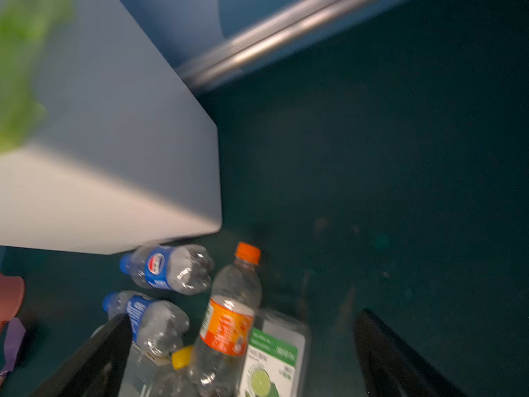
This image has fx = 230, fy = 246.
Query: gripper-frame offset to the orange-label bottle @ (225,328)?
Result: left by 0.8 centimeters, then down by 15.5 centimeters, then forward by 10.6 centimeters
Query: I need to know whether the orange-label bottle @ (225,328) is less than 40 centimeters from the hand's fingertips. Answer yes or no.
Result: yes
